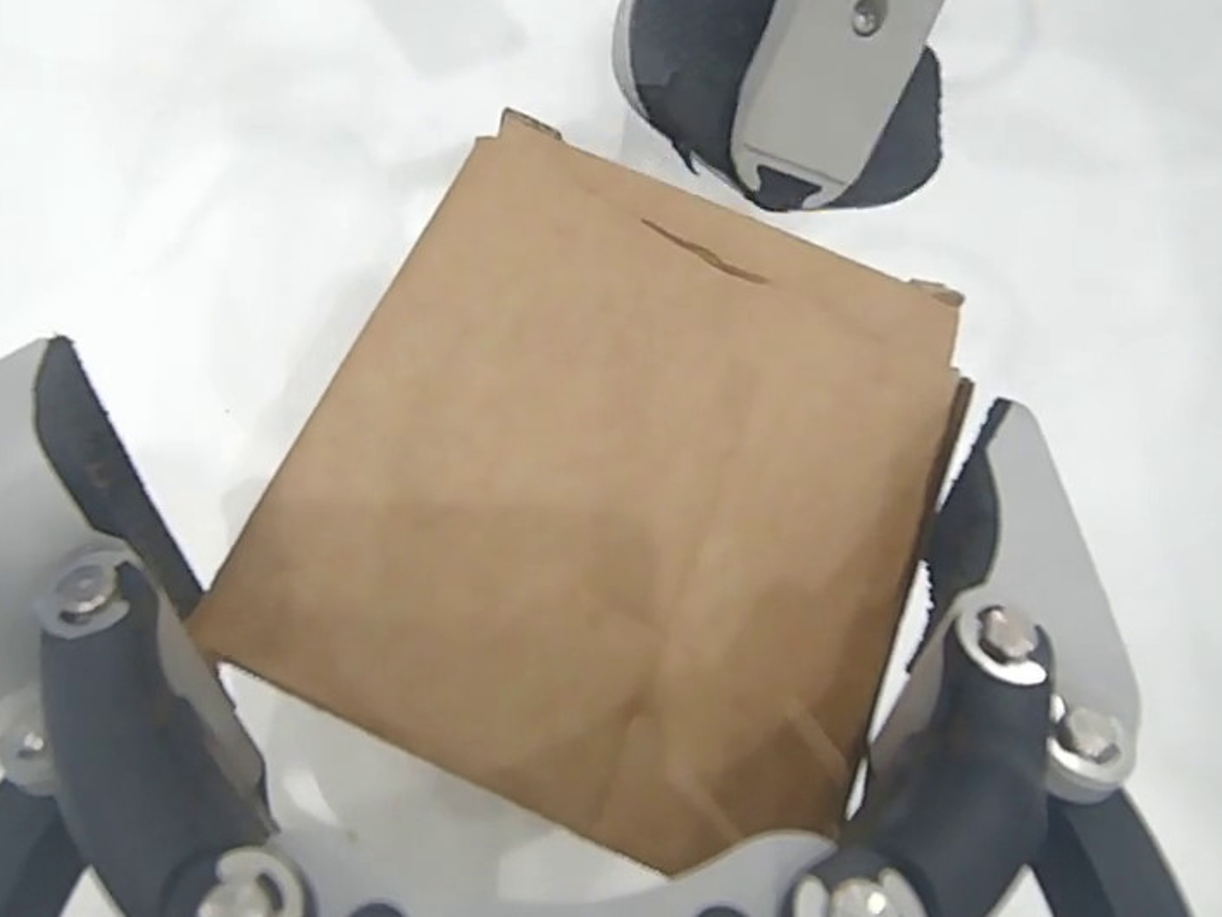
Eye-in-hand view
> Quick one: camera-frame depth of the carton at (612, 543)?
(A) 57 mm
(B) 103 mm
B
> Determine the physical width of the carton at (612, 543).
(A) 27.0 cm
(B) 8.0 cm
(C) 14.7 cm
B
